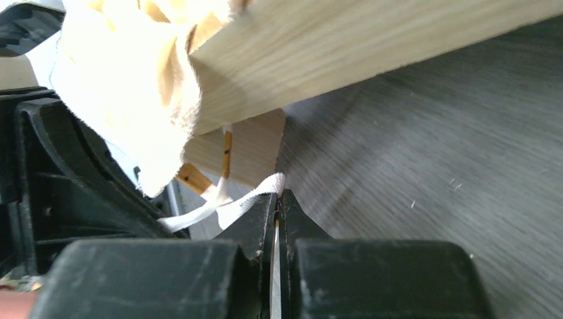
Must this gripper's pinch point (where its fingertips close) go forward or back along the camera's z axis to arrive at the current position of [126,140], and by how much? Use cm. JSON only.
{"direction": "back", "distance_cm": 2.4}

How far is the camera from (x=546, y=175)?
4.47 inches

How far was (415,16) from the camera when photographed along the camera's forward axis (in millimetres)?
78

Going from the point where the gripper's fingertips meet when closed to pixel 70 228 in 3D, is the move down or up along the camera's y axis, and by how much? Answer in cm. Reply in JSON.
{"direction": "down", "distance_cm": 2.3}

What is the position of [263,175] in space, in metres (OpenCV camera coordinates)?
(-0.016, 0.013, 0.237)

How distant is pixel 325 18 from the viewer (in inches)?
3.30

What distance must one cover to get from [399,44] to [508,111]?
8.2cm

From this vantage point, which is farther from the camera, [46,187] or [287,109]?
[287,109]

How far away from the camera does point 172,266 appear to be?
0.033 metres

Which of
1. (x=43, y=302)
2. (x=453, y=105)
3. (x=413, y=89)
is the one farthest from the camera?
(x=413, y=89)

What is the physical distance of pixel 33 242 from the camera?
0.503ft

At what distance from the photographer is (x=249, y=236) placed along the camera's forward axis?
0.083m

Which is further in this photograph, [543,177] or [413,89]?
[413,89]

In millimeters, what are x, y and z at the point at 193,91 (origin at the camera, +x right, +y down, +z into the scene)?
(-34, -26, 108)

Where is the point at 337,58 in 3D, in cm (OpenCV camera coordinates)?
(1.9, -3.5, 9.9)

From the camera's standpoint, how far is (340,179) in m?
0.189

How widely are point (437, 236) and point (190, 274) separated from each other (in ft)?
0.441

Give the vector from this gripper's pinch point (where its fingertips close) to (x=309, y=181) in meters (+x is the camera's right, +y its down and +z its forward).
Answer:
(0.022, -0.001, 0.060)

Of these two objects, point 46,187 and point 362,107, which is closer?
point 46,187

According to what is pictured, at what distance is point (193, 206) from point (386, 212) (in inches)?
9.31

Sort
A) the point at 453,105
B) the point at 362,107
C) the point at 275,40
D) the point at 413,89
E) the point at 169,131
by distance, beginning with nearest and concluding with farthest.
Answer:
the point at 275,40, the point at 169,131, the point at 453,105, the point at 413,89, the point at 362,107

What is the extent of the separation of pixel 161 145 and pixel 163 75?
30 millimetres

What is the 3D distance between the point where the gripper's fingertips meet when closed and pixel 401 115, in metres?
0.089

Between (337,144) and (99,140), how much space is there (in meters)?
0.155

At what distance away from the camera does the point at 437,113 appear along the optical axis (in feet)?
0.512

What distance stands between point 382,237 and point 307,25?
11.6cm

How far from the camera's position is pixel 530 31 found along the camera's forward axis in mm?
137
